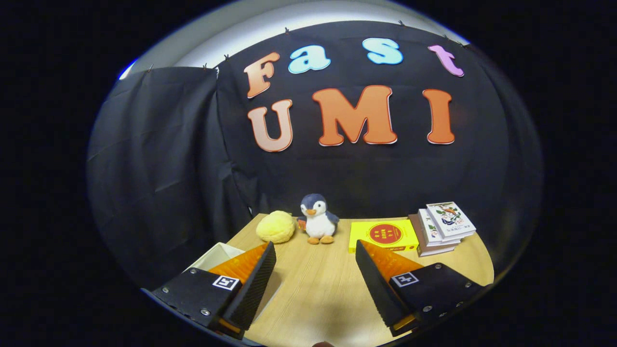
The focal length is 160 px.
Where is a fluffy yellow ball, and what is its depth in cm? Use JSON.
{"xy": [275, 226], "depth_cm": 60.1}
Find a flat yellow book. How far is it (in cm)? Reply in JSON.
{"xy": [383, 235], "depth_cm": 51.7}
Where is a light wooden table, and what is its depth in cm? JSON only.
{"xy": [313, 294], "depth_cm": 34.7}
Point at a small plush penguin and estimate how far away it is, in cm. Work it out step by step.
Pixel: (318, 218)
Edge pixels: (305, 221), (336, 215)
Size in the image = √((336 − 305)² + (221 − 215)²) = 32 px
Physical size ≈ 12.5 cm
Distance from the camera = focal length × physical size ÷ size in the image = 160 × 12.5 ÷ 32 = 62.5 cm
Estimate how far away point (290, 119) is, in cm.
75.7
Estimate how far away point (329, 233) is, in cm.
59.5
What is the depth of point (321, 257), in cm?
51.1
